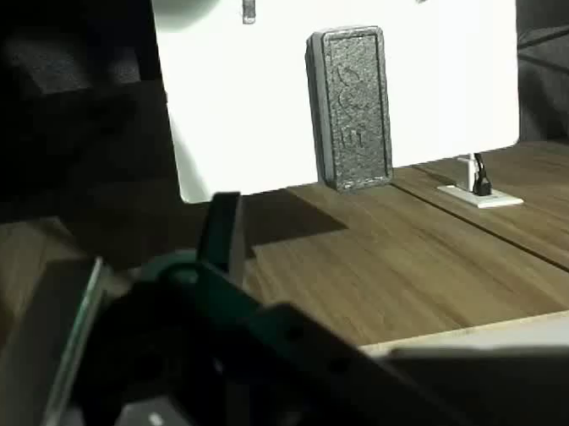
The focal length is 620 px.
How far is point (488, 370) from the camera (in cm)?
9.2
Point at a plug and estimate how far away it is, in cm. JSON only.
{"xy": [481, 195], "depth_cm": 108.6}
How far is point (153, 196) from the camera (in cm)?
123.6
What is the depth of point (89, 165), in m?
1.297
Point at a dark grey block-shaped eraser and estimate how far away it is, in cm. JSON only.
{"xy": [358, 105], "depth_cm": 48.7}
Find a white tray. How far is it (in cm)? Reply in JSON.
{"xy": [227, 114], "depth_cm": 47.5}
